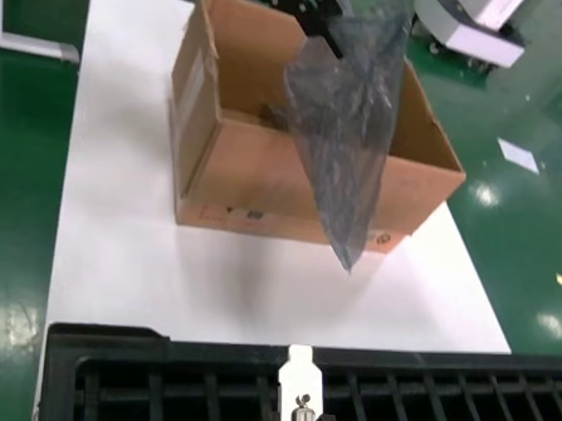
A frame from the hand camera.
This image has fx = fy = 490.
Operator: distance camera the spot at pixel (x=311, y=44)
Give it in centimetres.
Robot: 42.2 cm.
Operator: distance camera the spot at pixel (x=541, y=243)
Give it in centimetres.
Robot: 232.8 cm.
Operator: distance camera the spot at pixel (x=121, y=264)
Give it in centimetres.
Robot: 50.8 cm.
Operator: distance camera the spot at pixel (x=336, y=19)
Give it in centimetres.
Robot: 37.9 cm.
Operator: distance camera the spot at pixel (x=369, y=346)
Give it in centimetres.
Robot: 57.6 cm.
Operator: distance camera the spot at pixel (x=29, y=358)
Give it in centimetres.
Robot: 105.3 cm.
